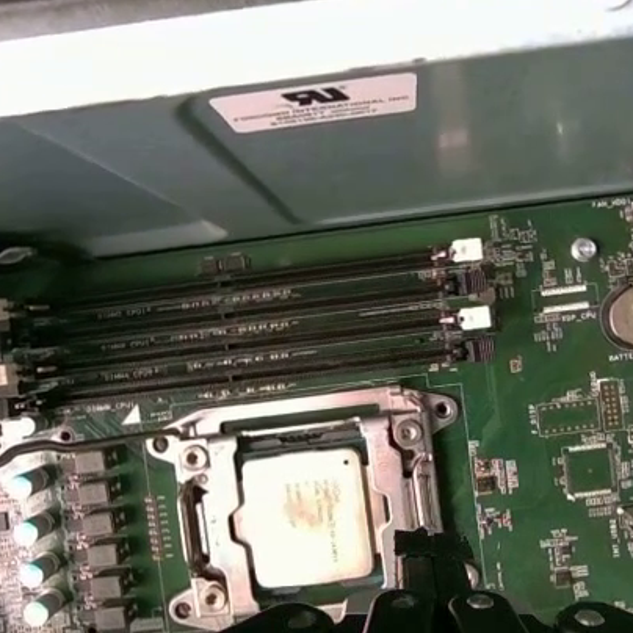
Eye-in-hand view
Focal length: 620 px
Which side is the green motherboard located at (550, 328) on compared to the cpu in the image, right or left?

Right

Is the gripper opening of 8 cm wide enough to fit around the cpu? (Y/N)

Y

Does sliding the green motherboard located at (550, 328) across to the white sticker bring it closer to the camera or take it farther from the camera?

Closer

Across the image, toward the white sticker, which way does the green motherboard located at (550, 328) need to go? Left or right?

Left

Quick one: in the image, is the white sticker down or up from the green motherboard located at (550, 328)?

Up

Toward the white sticker, does the cpu need to move up or down in the image?

Up

Okay, so there's the white sticker. Is the cpu farther from the camera than that, or closer?

Farther

